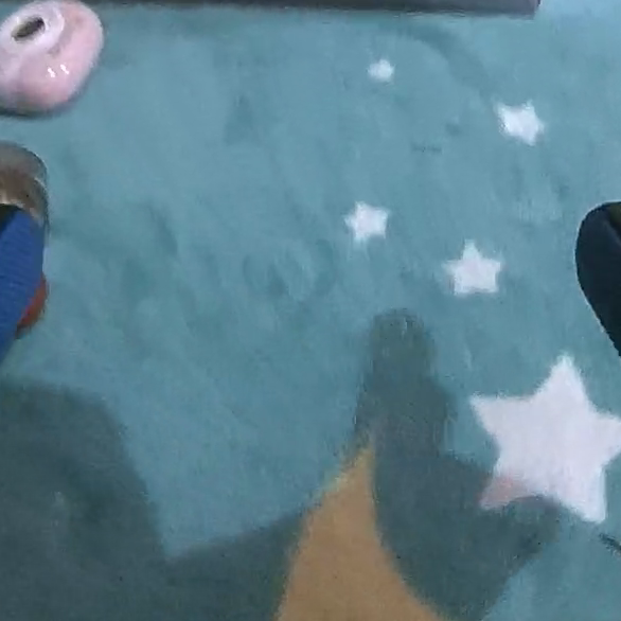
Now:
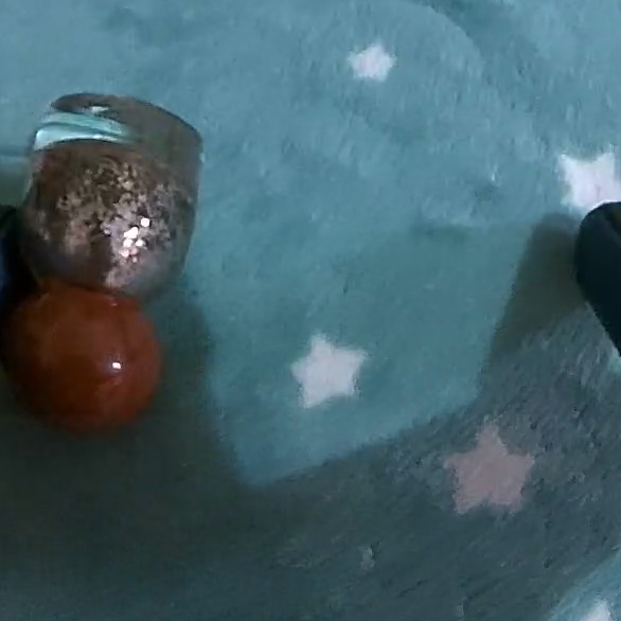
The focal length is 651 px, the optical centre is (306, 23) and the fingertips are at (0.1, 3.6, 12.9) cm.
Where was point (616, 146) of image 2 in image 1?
[534, 102]
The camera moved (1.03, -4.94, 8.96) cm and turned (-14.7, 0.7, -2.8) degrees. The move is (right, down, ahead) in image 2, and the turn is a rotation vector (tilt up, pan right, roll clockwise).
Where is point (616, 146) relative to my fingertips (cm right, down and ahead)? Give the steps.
Match in image 1: (534, 102)
Lens distortion: significant, but it mostly cancels in the depth
With the camera's turn undone = (534, 102) rotated by (14.7, -0.7, 2.8) degrees = (525, -55)
Shift in y = -55 - 146 = -201 px
Pixels from centre = -55 - 23 = -78 px
Depth = (focal length × move down - pixels from centre × move ahead) / shift = (651 × (-4.94) - (-78) × 8.96) / (-201) = (-3215.94 - (-698.88)) / (-201) = -2517.06 / (-201) = 12.5 cm
Right of the camera ≈ 6.6 cm
Down from the camera ≈ 2.6 cm
Offset = (right, down, depth) - fingertips = (6.6, 2.6, 12.5) - (0.1, 3.6, 12.9) = (6.5, -1.0, -0.4) cm
Between the fingers? no
